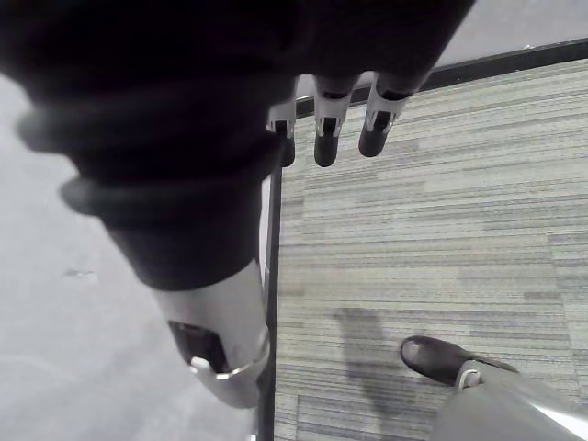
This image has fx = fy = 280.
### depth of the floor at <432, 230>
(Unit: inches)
The floor at <432, 230> sits about 21.9 inches away.

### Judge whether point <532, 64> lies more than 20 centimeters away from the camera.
yes

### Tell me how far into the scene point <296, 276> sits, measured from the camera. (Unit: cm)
I'd estimate 62.9 centimeters.

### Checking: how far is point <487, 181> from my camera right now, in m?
Estimated at 0.547 meters.

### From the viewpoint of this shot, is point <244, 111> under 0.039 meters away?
no

